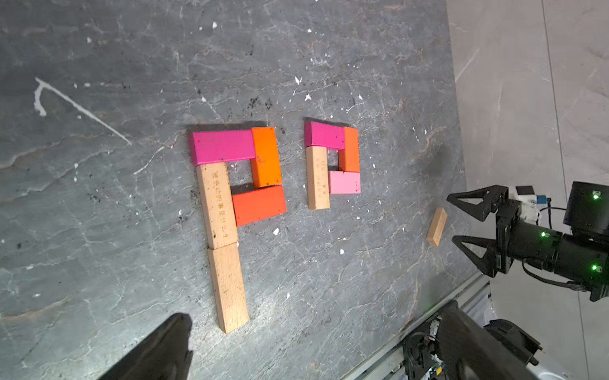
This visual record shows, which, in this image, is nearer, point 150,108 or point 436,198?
point 150,108

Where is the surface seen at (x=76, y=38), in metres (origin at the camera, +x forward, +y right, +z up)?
(0.212, -0.173, 0.109)

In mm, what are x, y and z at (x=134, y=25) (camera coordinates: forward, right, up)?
(236, -144, 133)

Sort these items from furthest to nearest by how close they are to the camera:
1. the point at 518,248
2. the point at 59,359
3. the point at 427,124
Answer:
the point at 427,124 → the point at 518,248 → the point at 59,359

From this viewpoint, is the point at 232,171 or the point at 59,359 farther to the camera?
the point at 232,171

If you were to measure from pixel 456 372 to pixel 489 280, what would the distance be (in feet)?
2.537

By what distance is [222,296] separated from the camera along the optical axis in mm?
259

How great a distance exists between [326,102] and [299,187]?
0.397 feet

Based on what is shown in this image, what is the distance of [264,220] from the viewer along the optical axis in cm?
30.5

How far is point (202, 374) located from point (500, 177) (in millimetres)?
733

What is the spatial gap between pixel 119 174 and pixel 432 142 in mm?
544

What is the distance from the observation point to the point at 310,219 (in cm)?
34.5

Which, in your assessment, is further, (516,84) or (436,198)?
(516,84)

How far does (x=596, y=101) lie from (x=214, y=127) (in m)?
0.726

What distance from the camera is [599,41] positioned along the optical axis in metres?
0.503

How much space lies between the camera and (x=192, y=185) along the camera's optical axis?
26.0 cm

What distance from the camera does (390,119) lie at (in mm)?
470

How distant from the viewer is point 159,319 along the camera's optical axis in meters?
0.241

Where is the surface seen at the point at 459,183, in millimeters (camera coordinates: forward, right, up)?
(637, 370, 15)

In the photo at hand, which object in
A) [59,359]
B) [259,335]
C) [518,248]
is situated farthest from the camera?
[518,248]

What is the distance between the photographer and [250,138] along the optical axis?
0.282m

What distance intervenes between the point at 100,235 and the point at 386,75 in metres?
0.447

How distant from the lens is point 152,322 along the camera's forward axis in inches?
9.35
